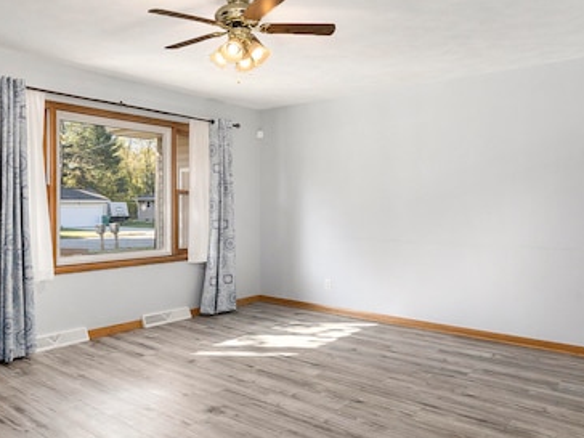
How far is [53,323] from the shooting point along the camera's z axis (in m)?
4.32

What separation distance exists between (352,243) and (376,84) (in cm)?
177

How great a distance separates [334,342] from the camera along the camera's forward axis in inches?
188

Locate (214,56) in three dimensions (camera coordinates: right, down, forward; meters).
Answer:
(-0.50, -1.02, 3.11)

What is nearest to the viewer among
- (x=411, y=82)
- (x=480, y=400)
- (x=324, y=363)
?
(x=480, y=400)

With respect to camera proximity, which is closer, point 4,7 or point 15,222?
point 4,7

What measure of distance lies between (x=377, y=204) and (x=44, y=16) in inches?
149

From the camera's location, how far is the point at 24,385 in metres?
3.38

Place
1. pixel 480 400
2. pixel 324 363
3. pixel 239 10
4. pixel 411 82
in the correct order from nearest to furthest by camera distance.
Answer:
pixel 239 10
pixel 480 400
pixel 324 363
pixel 411 82

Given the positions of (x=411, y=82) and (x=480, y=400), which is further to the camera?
(x=411, y=82)

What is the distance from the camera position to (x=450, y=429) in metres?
3.02

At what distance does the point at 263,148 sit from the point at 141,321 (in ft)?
8.94

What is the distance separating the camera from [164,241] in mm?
5520

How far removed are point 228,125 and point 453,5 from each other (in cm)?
316

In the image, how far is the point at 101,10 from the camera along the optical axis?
10.2 feet

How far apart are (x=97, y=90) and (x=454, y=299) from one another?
4.03 m

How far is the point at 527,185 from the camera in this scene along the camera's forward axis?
4.81 metres

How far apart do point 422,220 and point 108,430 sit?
373cm

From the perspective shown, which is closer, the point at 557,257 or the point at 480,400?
the point at 480,400

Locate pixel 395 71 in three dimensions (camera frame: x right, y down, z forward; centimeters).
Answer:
(94, -138, 483)

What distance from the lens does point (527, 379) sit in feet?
12.9

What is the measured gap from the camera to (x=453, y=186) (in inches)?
205

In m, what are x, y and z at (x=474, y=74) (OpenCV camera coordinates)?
(1.70, -1.38, 5.00)
